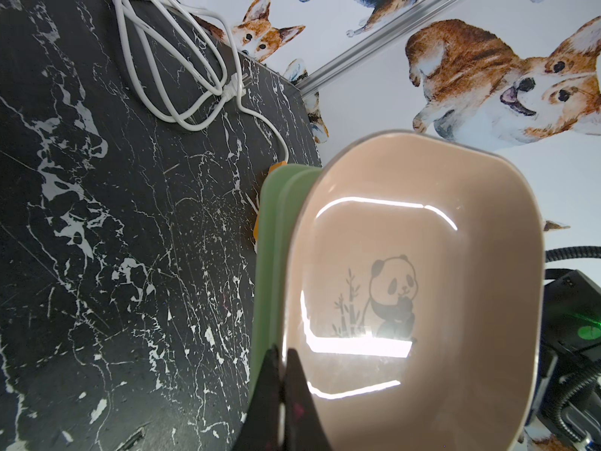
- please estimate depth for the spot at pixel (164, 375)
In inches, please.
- 9.2 in
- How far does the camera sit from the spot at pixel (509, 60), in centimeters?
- 56.7 cm
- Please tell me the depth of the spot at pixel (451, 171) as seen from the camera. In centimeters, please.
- 14.0 cm
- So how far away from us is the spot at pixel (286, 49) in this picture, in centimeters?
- 58.5 cm
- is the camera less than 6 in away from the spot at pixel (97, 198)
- no
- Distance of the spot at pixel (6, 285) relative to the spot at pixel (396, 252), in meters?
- 0.257 m
